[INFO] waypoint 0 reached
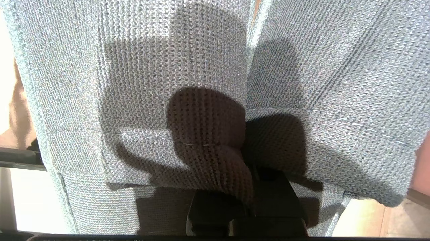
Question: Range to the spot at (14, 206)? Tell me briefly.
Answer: About 296 millimeters from the camera.

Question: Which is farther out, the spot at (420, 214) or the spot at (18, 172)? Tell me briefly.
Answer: Farther: the spot at (420, 214)

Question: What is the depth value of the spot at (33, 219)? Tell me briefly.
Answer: Somewhere near 299 millimeters.

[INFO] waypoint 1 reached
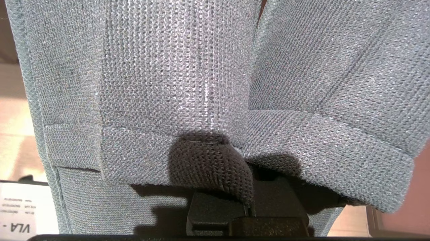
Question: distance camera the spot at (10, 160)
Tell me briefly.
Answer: The spot at (10, 160) sits about 632 millimeters away.

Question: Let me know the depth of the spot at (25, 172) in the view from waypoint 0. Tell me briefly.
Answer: About 289 millimeters.

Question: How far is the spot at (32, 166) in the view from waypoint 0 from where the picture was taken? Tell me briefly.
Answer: 295 millimeters from the camera.

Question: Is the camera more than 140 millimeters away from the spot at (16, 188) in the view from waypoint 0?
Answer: Yes

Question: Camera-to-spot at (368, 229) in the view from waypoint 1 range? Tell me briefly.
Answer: 629 millimeters.

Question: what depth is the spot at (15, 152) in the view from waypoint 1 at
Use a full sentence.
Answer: The camera is 641 millimeters from the spot at (15, 152) in the view from waypoint 1.

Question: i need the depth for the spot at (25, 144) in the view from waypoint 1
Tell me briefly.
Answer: Approximately 651 millimeters.

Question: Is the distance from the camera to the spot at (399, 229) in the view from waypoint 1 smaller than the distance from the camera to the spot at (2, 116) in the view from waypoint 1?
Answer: Yes

